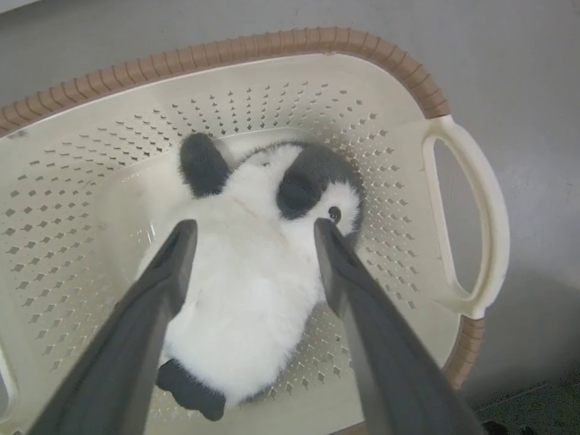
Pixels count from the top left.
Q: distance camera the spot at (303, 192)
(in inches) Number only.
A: 8.7
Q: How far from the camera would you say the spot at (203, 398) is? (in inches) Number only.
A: 7.3
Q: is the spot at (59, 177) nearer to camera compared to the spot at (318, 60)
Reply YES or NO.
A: NO
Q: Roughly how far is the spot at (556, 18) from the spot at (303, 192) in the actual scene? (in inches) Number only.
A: 14.8
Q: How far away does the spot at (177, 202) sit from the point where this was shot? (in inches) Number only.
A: 11.8
